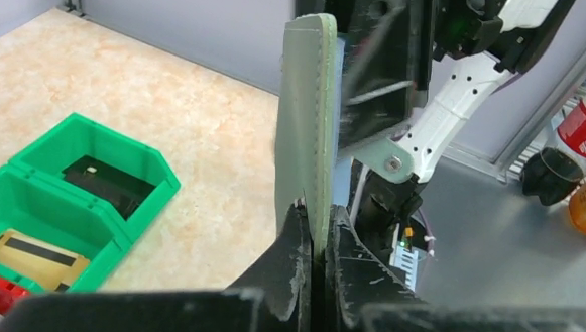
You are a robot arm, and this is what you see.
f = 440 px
[INFO] range to the spot at <443, 163>: 90.5 cm.
[INFO] camera-nearest of the spot at <354, 53> and the spot at <511, 50>: The spot at <354, 53>.
[INFO] 3D dist the spot at <354, 53> to the spot at <71, 221>: 50.5 cm.
